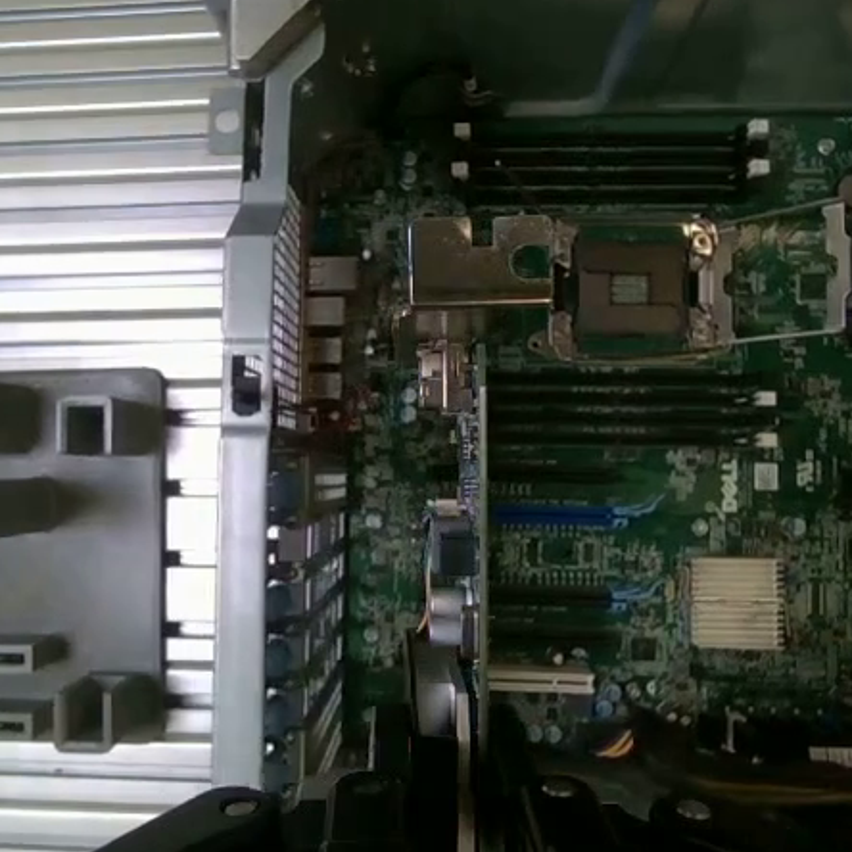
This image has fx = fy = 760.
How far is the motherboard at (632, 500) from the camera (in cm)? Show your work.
Actual size ≈ 29.9 cm
Endpoints: (604, 123), (648, 709)
Apparent size = √((648 − 604)² + (709 − 123)²) = 588 px
Distance from the camera = focal length × actual size ÷ apparent size = 760 × 29.9 ÷ 588 = 38.6 cm
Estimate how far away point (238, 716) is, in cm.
24.1
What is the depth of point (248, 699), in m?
0.24
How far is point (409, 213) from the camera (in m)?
0.40
